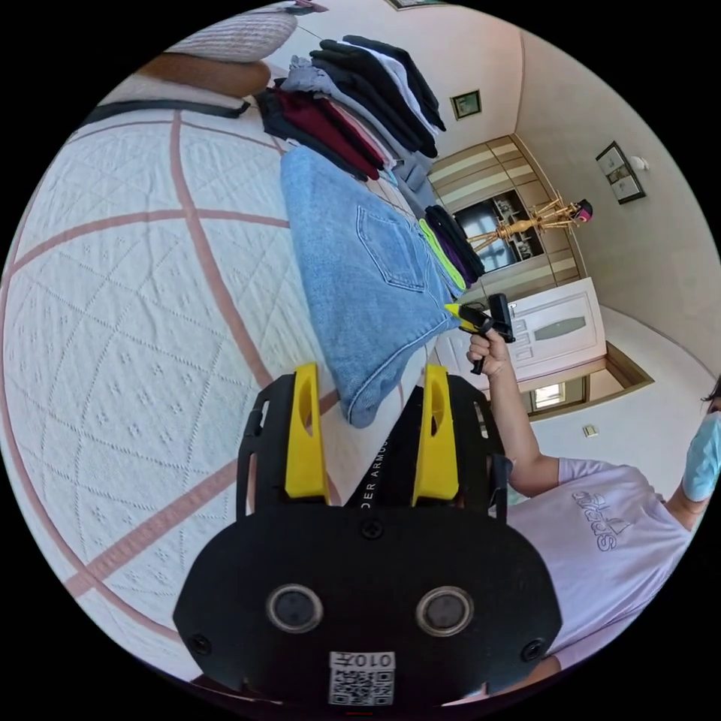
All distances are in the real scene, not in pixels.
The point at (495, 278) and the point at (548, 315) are 202.8 cm apart.
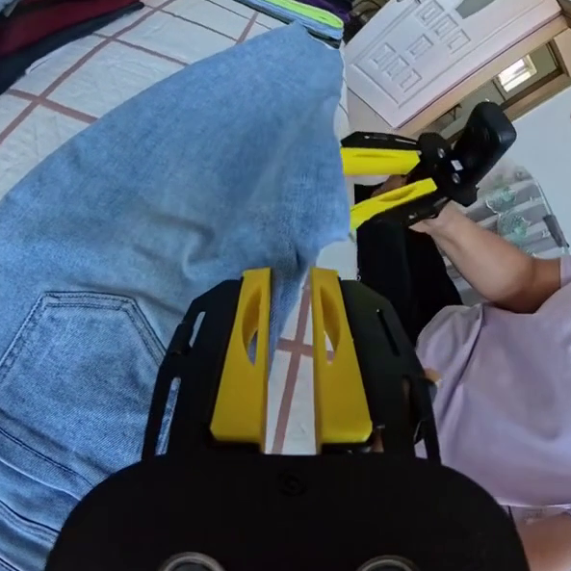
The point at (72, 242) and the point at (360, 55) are 323.1 cm apart.
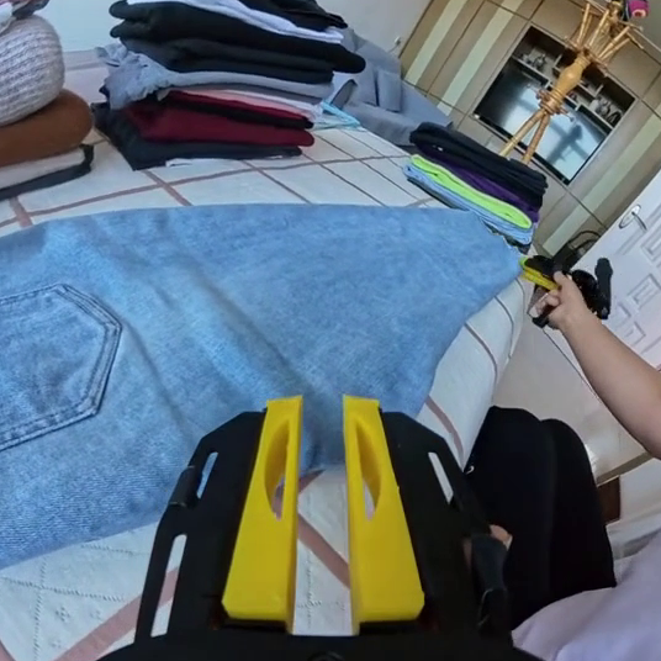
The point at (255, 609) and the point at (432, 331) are 43.7 cm apart.
